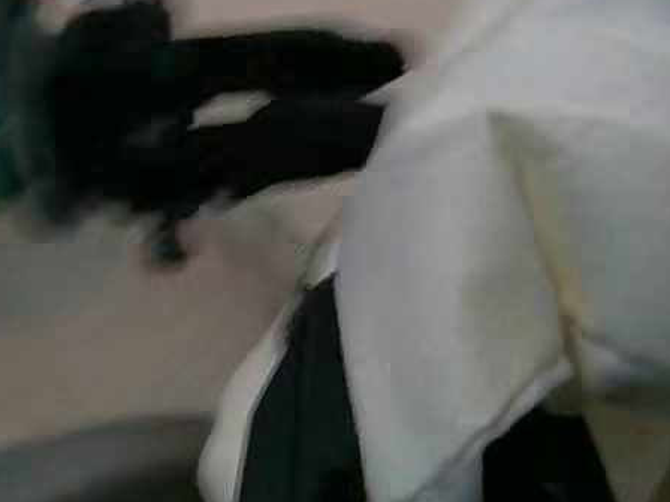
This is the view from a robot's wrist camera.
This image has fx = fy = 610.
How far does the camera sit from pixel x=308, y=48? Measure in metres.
0.192 metres
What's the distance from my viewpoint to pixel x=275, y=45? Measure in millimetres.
183 millimetres
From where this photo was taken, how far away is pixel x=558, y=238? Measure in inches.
2.4 inches
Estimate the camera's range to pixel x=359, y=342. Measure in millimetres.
66 millimetres
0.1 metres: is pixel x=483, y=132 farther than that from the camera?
no
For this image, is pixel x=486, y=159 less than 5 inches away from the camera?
yes
